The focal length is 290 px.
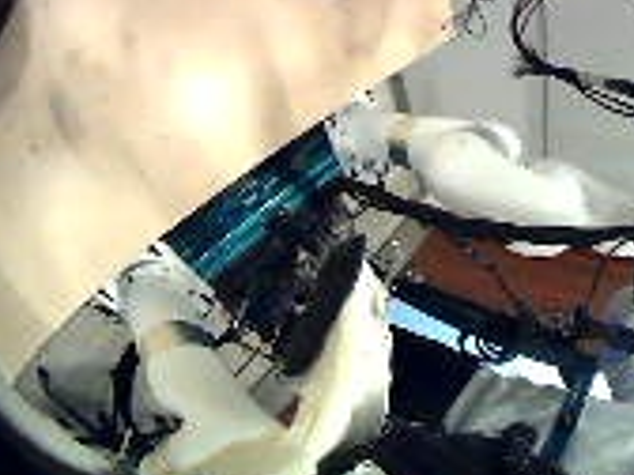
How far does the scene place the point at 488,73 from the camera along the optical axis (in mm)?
894

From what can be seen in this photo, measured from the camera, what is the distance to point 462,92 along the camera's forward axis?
106.9 centimetres

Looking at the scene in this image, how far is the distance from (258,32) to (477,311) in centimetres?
80.6

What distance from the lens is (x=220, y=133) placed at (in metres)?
0.360

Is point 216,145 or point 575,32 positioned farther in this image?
point 575,32

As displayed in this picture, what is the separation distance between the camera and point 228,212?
0.471 meters

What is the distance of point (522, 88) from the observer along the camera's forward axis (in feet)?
2.733

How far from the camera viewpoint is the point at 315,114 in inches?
16.72

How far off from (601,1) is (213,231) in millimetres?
1217

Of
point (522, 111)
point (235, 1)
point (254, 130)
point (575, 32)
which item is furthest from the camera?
point (522, 111)

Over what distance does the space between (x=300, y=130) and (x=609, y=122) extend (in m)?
1.158

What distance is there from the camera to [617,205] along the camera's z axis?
211 millimetres

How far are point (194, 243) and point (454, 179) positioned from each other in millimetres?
383

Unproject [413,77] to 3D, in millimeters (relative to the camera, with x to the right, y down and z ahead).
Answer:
(453, -777, 1205)

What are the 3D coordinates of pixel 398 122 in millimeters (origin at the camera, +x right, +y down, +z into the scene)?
(127, -181, 426)

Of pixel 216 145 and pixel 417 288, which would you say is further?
pixel 417 288

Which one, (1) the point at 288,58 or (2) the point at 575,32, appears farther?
(2) the point at 575,32

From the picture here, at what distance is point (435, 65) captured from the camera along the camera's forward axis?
1061 mm

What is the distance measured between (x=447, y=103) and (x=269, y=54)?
115.7cm

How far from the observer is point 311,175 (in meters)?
0.529

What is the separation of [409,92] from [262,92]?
121.7cm

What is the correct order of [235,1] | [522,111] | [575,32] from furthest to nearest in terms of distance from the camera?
[522,111], [575,32], [235,1]

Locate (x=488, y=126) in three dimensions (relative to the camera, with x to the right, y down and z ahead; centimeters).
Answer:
(22.9, -13.8, 31.9)
